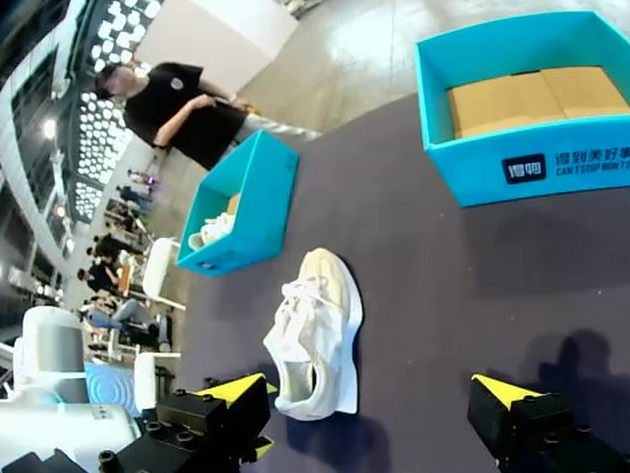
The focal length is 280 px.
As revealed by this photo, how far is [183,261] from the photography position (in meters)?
0.753

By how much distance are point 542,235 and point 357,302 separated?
0.982 feet

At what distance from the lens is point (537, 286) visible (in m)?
0.264

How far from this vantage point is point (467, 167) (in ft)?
0.982

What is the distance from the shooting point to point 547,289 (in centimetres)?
25.3

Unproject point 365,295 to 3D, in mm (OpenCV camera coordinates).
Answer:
(81, 97, 446)

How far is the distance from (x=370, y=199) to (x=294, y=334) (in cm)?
28.4

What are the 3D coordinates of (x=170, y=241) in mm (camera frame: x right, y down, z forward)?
(-1081, -2, 1893)

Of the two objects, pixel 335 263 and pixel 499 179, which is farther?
pixel 335 263

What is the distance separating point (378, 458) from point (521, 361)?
255mm

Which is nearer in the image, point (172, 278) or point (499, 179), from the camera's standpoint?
point (499, 179)

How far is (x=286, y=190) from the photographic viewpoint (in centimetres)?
70.7

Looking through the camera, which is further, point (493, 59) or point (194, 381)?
point (194, 381)

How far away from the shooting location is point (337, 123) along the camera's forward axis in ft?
7.433

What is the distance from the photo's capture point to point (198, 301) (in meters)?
0.919

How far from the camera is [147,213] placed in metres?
6.207

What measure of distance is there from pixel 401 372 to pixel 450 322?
0.333 ft
